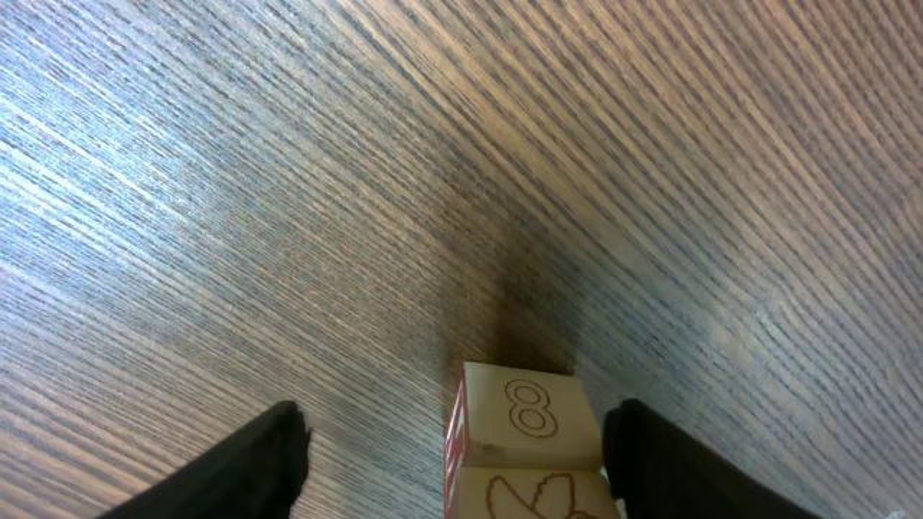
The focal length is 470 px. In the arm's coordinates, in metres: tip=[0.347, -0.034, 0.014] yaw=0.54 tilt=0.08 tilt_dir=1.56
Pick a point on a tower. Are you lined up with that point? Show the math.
Tower: pixel (527, 433)
Spot straight below the gripper: (456, 393)
Gap right in the image ≈ 0.015 m
Gap up in the image ≈ -0.006 m
Image right, in the arm's axes = (cos(yaw), sin(yaw)) = (cos(0.54), sin(0.54)) = (0.858, 0.514)
Image up, in the arm's axes = (-sin(yaw), cos(yaw)) = (-0.514, 0.858)
Move = gap right · image right + gap up · image up = 0.015 · (0.858, 0.514) + (-0.006) · (-0.514, 0.858) = (0.016, 0.003) m
Goal = tip + move = (0.347, -0.034) + (0.016, 0.003) = (0.363, -0.031) m
Distance to move = √(0.016² + 0.003²) = 0.016 m
Lined up (within 0.02 m)? 0.016 < 0.02, so yes
